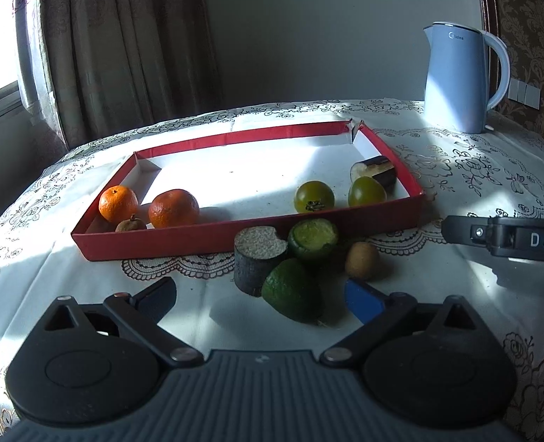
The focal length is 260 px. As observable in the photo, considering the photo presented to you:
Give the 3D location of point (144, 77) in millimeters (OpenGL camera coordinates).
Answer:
(-453, 514, -752)

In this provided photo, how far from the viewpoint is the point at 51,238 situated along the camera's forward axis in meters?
0.238

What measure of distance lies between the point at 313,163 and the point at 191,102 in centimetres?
99.7

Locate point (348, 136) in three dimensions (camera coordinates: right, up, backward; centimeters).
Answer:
(10.7, 11.7, -34.1)

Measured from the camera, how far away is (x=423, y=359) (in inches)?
2.09

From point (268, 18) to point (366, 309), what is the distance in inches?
49.72

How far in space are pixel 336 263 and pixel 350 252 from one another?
0.021m

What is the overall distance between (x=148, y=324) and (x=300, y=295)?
90 millimetres

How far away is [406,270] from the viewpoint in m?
0.174

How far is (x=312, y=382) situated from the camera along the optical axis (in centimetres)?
5.2

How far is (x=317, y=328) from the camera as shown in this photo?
14.6 centimetres

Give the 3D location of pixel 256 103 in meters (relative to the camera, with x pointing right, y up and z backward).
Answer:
(-0.074, 0.579, -1.201)

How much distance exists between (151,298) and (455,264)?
20.9 cm

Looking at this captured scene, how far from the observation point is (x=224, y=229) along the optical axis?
18.7cm

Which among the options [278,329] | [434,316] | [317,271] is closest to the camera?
[434,316]

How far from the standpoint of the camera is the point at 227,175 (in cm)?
30.3

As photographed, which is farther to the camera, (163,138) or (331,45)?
(331,45)

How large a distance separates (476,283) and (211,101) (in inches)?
52.24

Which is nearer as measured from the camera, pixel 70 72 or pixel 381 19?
pixel 70 72

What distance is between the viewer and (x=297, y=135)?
0.338 m

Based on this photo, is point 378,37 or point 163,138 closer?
point 163,138

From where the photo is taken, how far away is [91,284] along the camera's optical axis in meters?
0.181

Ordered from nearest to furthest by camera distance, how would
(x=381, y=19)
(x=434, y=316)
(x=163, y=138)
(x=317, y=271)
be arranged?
1. (x=434, y=316)
2. (x=317, y=271)
3. (x=163, y=138)
4. (x=381, y=19)
